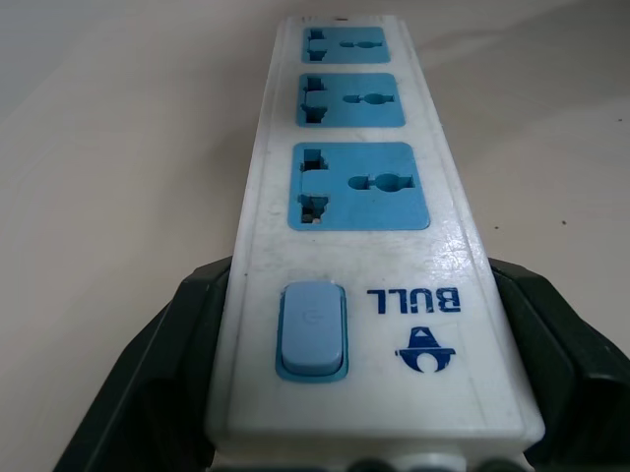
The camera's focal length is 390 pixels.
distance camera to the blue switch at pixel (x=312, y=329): 6.9 centimetres
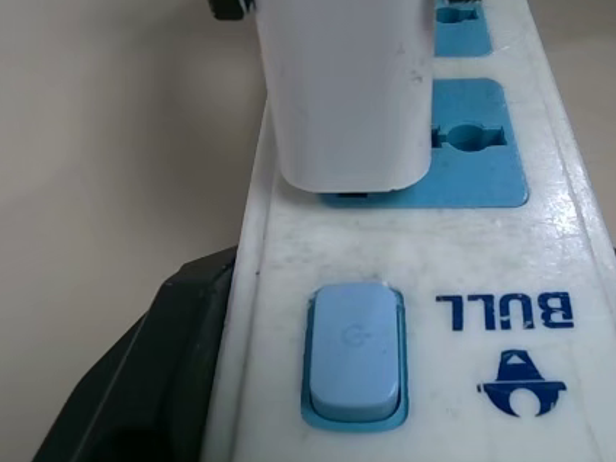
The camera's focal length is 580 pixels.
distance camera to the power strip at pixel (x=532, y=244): 8.2 centimetres
